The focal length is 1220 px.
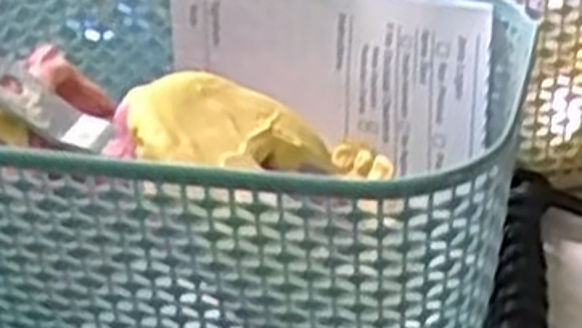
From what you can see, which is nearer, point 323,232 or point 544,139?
point 323,232

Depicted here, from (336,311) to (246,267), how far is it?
0.02 m

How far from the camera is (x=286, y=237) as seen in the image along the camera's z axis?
283mm

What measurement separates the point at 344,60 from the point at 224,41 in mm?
40

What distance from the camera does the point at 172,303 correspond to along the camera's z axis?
0.30 metres

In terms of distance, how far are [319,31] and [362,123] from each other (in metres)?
0.03

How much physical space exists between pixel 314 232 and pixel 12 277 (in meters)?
0.08

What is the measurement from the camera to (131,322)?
311 millimetres

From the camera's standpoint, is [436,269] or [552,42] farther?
[552,42]

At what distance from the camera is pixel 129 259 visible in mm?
299

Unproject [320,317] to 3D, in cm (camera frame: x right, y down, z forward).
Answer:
(0.7, 3.7, 29.7)

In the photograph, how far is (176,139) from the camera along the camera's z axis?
0.31 meters

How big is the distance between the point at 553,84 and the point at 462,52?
0.04 meters

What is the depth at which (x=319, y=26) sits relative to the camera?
38.0 cm

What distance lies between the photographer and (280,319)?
0.30 metres

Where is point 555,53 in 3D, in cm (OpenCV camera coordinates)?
(8.2, -3.4, 37.4)

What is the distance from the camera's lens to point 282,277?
29.1cm

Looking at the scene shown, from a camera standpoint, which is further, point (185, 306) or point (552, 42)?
point (552, 42)

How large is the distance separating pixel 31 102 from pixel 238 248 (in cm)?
8.5

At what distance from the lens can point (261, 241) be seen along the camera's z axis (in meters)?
0.29

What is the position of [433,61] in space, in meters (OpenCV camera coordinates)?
(0.042, -0.030, 0.362)
